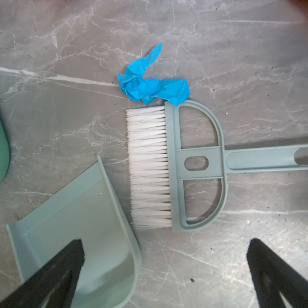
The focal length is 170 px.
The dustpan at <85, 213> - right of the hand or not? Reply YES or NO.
NO
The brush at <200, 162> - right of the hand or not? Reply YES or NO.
YES
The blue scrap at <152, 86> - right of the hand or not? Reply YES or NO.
NO
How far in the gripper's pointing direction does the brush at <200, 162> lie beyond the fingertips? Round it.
about 0.07 m
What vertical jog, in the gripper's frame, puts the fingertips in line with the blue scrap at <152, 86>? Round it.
up by 0.07 m
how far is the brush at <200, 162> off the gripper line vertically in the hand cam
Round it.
up by 0.01 m
